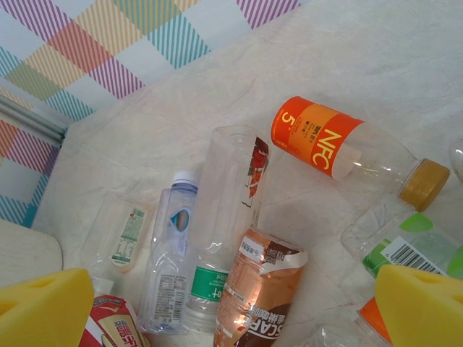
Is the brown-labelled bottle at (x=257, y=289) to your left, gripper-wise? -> No
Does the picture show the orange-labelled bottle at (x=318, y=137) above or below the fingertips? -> Above
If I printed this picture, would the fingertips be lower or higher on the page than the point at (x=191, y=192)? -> Lower
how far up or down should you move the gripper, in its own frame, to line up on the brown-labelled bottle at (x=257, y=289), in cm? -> Down: 10.7cm
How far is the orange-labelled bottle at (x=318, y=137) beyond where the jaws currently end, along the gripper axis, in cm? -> 17.3cm
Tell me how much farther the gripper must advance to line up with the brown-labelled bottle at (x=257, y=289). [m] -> 0.093m
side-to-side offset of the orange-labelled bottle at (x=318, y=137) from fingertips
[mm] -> Right: 78mm
